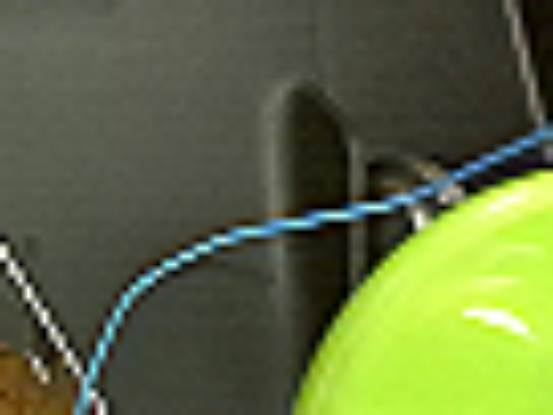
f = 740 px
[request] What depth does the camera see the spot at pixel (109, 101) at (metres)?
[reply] 0.418 m
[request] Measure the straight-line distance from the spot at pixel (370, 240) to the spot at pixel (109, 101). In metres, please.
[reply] 0.165 m
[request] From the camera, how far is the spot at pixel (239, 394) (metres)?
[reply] 0.415 m
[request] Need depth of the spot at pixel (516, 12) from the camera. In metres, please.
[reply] 0.590 m
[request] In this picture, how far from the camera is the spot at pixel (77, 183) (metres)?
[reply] 0.402 m
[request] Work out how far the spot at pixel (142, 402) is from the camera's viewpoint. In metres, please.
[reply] 0.395 m
